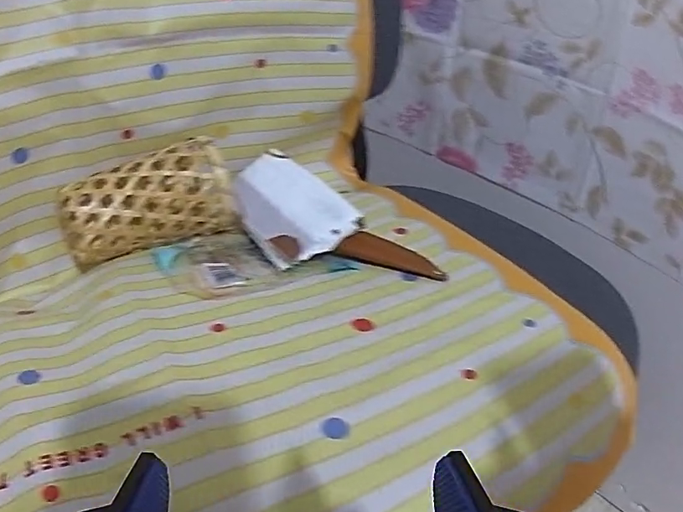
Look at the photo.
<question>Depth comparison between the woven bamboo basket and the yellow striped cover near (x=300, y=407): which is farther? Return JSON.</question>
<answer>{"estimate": "woven bamboo basket"}</answer>
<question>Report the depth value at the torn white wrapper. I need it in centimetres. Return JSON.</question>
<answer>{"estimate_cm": 41.4}</answer>
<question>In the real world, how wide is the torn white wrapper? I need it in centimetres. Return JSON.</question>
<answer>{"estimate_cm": 7.6}</answer>
